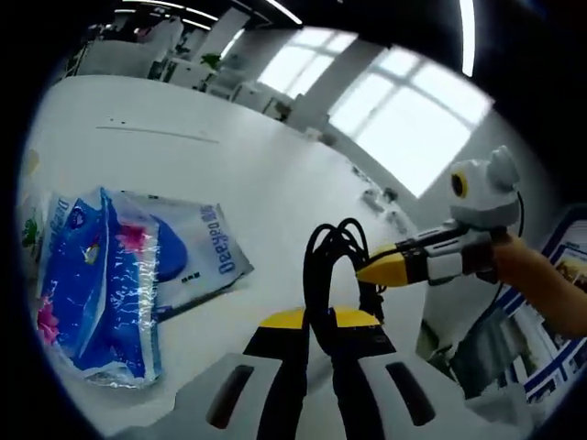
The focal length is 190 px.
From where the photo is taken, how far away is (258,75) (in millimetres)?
3036

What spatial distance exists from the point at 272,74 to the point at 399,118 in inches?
104.35

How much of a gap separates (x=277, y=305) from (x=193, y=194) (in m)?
0.17

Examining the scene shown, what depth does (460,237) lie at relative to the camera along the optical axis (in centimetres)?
14.4

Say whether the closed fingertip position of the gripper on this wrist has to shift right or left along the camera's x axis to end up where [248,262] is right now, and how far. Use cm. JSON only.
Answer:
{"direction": "left", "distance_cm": 5.6}

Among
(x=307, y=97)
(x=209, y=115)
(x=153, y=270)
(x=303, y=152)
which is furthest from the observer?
(x=307, y=97)

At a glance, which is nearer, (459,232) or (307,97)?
(459,232)

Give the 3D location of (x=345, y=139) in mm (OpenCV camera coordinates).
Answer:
(446, -1139, 2385)

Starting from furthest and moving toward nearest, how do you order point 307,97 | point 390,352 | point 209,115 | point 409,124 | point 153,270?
1. point 307,97
2. point 409,124
3. point 209,115
4. point 153,270
5. point 390,352

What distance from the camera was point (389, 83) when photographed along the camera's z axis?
6.357 feet

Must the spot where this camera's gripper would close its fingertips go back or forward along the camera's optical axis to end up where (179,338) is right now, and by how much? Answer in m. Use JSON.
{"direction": "back", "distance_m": 0.023}

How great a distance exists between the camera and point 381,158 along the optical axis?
2.16 metres

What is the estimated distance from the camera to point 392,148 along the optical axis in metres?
2.07

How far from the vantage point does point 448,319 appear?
161.0cm

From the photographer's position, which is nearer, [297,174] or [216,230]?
[216,230]

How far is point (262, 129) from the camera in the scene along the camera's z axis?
677 millimetres

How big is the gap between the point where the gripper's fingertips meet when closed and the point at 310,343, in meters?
0.08

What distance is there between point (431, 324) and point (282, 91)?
4.16m

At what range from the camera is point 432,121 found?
1728 millimetres

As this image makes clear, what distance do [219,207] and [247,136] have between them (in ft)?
1.32

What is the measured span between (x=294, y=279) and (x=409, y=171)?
219.5cm

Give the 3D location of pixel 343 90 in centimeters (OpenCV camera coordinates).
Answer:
(45.3, -193.3, 227.0)

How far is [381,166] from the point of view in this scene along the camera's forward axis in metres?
2.15

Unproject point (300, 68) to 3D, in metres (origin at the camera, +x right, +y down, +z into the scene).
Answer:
(-0.201, -2.775, 2.604)

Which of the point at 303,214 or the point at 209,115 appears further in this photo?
the point at 209,115

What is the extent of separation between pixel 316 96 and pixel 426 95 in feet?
5.29

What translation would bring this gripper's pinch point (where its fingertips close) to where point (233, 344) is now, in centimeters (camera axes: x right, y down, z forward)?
(-6.1, 4.6, 0.3)
